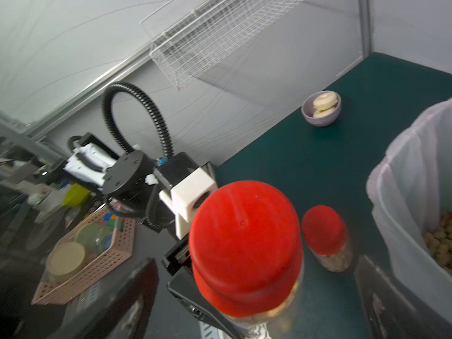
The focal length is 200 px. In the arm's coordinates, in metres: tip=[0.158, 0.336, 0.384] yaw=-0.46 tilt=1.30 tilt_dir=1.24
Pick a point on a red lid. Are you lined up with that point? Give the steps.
Red lid: pixel (226, 266)
Spot straight below the gripper: (259, 272)
Offset right in the picture ≈ -0.016 m
Offset up in the picture ≈ 0.003 m
Picture right, in the arm's axes = (cos(yaw), sin(yaw)) = (cos(-0.46), sin(-0.46)) = (0.896, -0.444)
Picture up, in the arm's axes = (-sin(yaw), cos(yaw)) = (0.444, 0.896)
Move = offset right * picture right + offset up * picture up = -0.016 * (0.896, -0.444) + 0.003 * (0.444, 0.896) = (-0.013, 0.010) m
Goal = tip + move = (0.158, 0.336) + (-0.013, 0.010) = (0.145, 0.346) m
Length of the move = sqrt((-0.013)^2 + 0.010^2) = 0.016 m
Lined up (within 0.02 m)? 0.016 < 0.02, so yes
